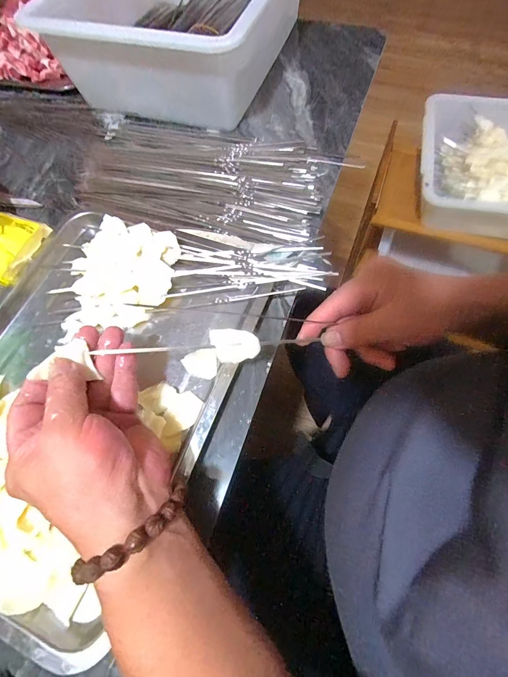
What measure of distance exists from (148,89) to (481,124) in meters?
0.588

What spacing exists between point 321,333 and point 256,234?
0.170m

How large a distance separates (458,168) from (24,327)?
73.2 cm

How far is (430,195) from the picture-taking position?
510 millimetres

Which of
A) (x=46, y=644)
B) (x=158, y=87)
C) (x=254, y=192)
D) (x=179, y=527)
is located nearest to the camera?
(x=179, y=527)

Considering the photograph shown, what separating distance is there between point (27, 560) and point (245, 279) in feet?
1.023

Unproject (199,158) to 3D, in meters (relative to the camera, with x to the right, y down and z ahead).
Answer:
(-0.077, -0.259, 0.444)

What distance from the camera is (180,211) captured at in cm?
41.9

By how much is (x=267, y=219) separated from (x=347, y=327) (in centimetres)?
19.9

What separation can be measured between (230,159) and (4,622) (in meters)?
0.517

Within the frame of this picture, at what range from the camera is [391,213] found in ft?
1.952

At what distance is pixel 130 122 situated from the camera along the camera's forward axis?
49.9 centimetres

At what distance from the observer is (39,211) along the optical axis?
1.466 feet

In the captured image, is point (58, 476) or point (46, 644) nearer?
point (58, 476)

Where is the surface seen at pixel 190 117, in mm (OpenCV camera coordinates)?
(-101, -357, 499)

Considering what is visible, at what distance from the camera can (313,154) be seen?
0.454 metres

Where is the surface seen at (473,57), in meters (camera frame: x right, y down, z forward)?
(1.284, -1.657, 1.752)

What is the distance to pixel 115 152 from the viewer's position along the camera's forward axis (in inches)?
18.36

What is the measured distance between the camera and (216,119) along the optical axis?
0.492 metres

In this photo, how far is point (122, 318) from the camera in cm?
36.3

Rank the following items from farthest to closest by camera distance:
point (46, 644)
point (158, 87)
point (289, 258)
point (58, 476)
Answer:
point (158, 87) > point (289, 258) > point (46, 644) > point (58, 476)

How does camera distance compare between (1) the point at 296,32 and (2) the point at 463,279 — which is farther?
(1) the point at 296,32

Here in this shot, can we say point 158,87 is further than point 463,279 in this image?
Yes
